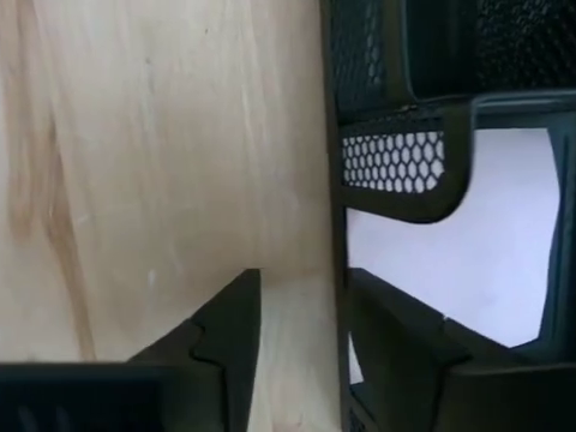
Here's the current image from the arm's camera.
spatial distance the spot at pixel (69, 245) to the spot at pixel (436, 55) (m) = 0.112
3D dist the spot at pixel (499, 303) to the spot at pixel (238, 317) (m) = 0.100
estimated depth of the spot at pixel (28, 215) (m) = 0.090
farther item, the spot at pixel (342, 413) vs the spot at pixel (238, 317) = spot at pixel (342, 413)
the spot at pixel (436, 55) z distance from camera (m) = 0.112
